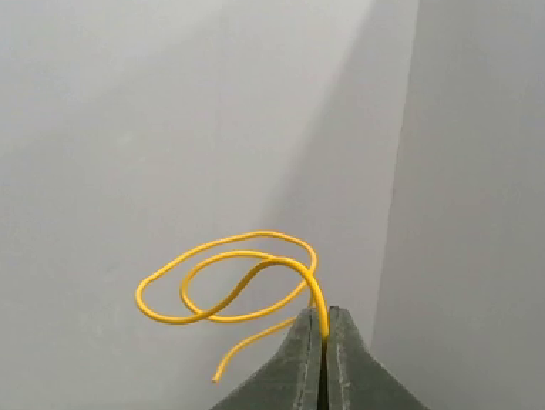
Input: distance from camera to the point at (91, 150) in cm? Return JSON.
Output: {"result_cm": 62.6}
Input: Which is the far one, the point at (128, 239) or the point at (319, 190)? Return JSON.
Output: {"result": "point at (319, 190)"}
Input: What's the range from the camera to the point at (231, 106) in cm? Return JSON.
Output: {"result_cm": 69.6}
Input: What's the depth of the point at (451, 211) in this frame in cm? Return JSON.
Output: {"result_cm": 76.8}
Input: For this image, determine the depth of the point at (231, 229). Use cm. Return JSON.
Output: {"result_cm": 73.4}
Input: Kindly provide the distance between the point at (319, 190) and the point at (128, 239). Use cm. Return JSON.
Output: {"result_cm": 27.0}
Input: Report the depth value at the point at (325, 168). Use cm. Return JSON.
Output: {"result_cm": 78.7}
